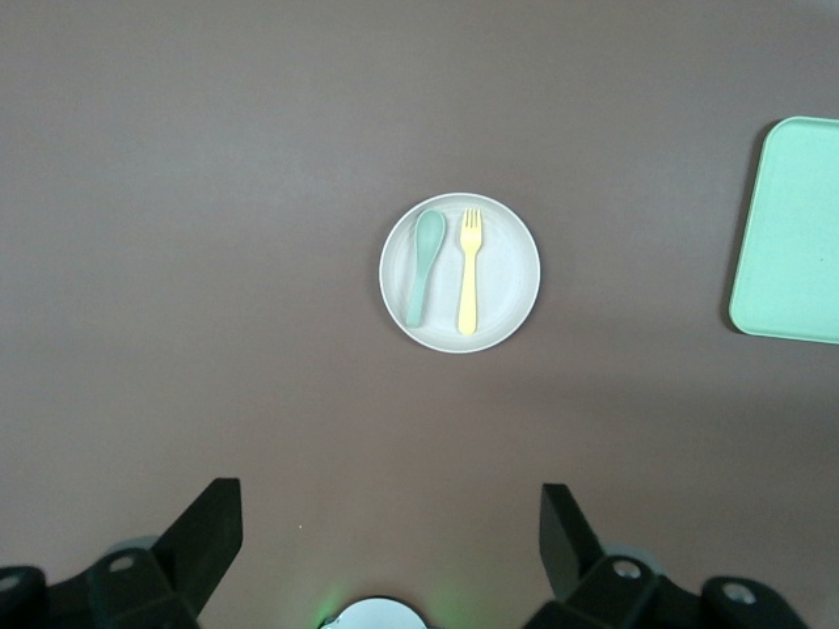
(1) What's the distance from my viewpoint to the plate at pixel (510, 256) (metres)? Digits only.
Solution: 0.647
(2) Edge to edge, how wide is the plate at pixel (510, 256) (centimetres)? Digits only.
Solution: 20.3
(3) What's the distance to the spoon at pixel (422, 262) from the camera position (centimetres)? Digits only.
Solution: 64.4
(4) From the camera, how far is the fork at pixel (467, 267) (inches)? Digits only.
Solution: 25.4
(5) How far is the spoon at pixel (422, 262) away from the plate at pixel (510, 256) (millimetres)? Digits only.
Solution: 112
